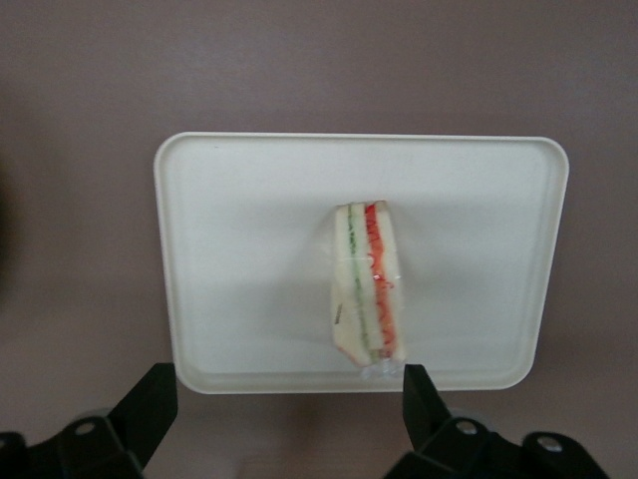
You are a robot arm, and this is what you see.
Question: Compute the x-y correction (tool frame, no approach) needed to point the gripper at the tray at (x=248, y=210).
Answer: 5.5 centimeters to the left, then 5.1 centimeters up.

Question: Depth of the sandwich from the viewer?
Answer: About 32.3 centimeters.

Question: What is the distance between the camera and the tray?
Answer: About 36.4 centimeters.

Question: Check whether the sandwich lies right of the TCP. Reply YES or NO.
Answer: YES.

